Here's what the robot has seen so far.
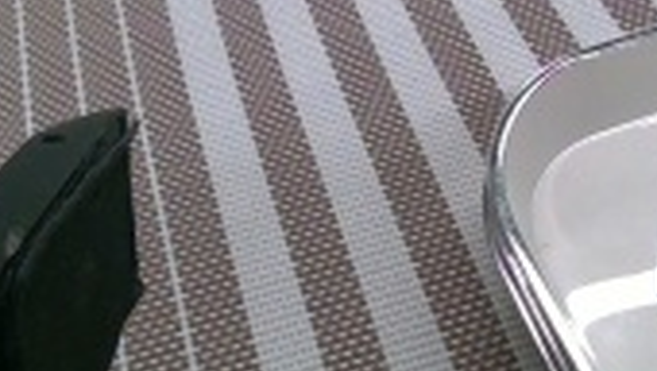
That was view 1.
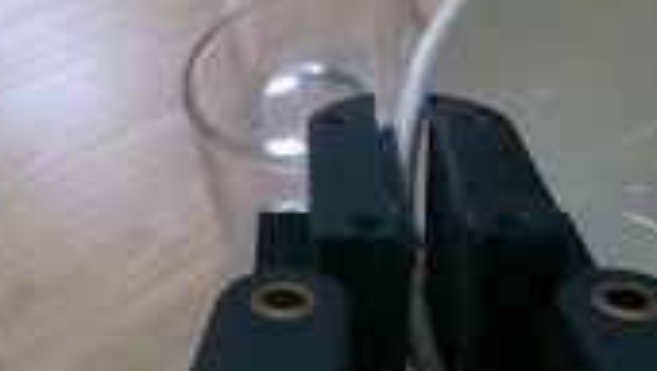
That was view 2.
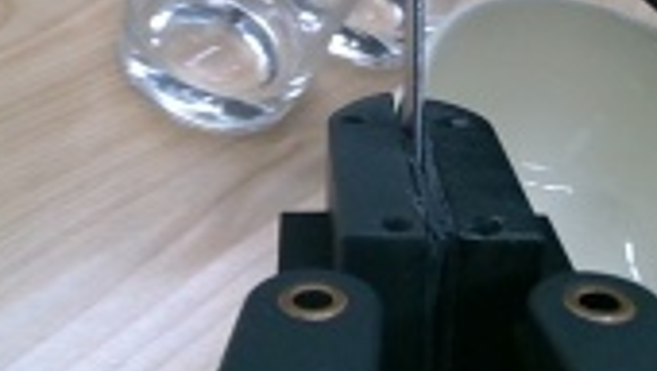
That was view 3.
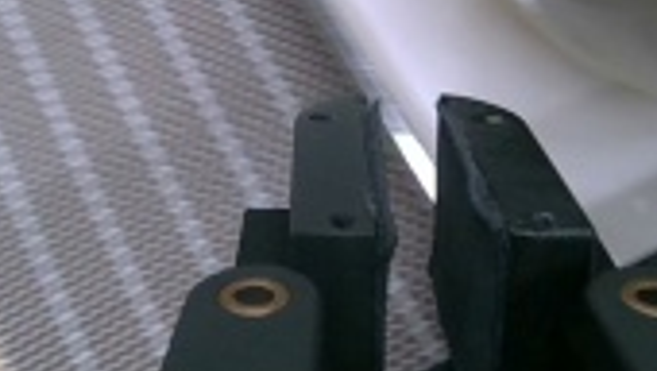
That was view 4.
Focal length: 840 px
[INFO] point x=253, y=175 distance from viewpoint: 14.9 centimetres
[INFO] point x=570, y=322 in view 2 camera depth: 6.9 centimetres
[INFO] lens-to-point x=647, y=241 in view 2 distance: 16.9 centimetres
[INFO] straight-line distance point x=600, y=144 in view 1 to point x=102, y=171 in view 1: 10.9 centimetres
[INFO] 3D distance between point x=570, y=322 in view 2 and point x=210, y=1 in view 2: 35.3 centimetres
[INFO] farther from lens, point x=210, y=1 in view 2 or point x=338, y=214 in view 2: point x=210, y=1 in view 2
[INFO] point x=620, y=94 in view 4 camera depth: 14.6 centimetres
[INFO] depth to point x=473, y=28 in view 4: 15.2 centimetres
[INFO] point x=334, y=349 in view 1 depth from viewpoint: 15.9 centimetres
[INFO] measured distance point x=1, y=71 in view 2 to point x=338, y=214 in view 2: 32.6 centimetres
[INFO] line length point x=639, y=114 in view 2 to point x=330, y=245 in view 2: 10.7 centimetres
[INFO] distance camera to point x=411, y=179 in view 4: 13.7 centimetres
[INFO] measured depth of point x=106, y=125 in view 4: 15.4 centimetres
